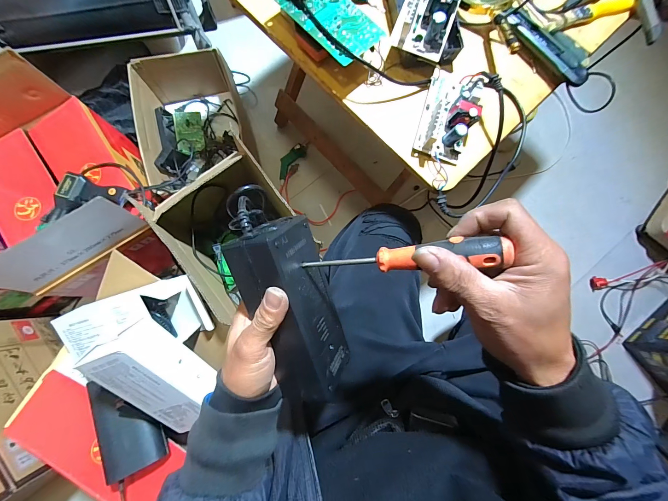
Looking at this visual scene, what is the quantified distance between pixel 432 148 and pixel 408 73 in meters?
0.12

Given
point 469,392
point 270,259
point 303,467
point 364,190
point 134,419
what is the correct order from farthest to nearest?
point 364,190
point 134,419
point 469,392
point 303,467
point 270,259

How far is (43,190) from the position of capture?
2.198 ft

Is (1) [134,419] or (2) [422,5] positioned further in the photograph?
(1) [134,419]

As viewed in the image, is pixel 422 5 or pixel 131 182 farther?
pixel 131 182

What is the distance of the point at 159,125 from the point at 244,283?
849 mm

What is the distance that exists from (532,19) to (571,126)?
2.464 feet

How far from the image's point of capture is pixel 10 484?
1.793 ft

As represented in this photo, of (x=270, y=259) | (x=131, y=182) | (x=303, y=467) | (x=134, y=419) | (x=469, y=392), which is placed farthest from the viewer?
(x=131, y=182)

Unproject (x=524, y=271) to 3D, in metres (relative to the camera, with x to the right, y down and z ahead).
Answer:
(0.129, 0.015, 0.202)

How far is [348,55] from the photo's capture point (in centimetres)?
38.1

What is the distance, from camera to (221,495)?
25.8 cm

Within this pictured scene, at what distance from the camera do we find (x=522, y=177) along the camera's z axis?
99.0 cm

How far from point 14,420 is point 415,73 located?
97.8 cm

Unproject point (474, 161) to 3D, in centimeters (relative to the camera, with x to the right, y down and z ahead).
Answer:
(19.4, -12.2, 40.9)

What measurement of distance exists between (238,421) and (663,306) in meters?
1.25

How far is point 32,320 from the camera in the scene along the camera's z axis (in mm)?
809

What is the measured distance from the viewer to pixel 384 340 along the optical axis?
0.46 meters

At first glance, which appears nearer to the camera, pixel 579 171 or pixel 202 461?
pixel 202 461

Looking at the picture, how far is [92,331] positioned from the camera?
0.55m

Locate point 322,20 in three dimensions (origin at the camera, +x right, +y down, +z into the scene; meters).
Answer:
(-0.015, -0.301, 0.389)

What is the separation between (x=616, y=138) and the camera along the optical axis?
969 millimetres

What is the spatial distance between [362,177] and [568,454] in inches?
29.08
